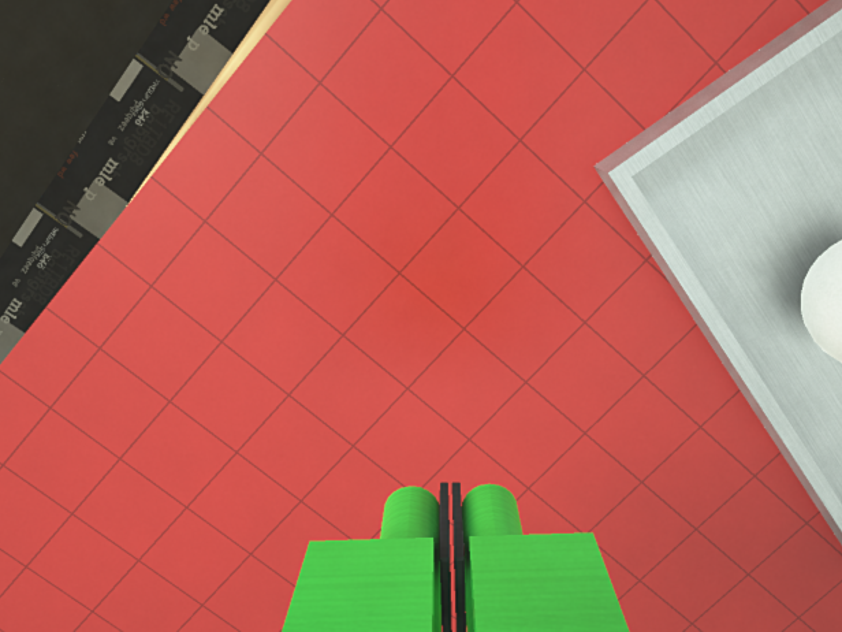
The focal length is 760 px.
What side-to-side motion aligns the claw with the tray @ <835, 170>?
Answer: Right 115 millimetres.
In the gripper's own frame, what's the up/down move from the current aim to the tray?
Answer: Up 74 millimetres.
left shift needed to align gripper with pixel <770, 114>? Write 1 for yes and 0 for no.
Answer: 0
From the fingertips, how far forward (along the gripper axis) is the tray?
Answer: 68 millimetres.
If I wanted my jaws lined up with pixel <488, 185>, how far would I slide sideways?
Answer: Right 12 millimetres.
